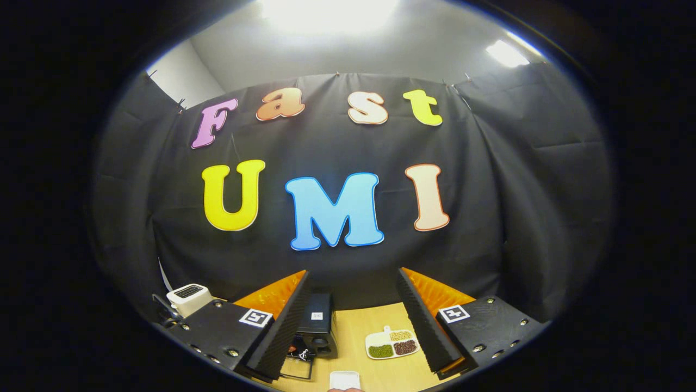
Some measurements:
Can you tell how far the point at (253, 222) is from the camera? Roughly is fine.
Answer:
556 mm
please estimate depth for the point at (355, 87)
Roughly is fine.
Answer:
659 mm
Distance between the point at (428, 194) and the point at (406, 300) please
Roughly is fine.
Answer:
590 mm
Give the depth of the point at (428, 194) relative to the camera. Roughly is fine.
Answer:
620 mm
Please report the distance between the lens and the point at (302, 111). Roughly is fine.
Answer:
614 mm
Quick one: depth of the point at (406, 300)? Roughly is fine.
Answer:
105 mm
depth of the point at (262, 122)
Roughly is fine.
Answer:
591 mm
